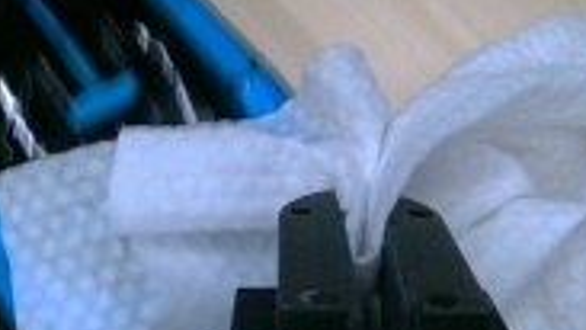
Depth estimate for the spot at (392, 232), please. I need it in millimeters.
Roughly 88 millimeters.
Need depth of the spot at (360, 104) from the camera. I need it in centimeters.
About 10.5 centimeters from the camera.
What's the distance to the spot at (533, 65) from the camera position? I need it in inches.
The depth is 4.9 inches.
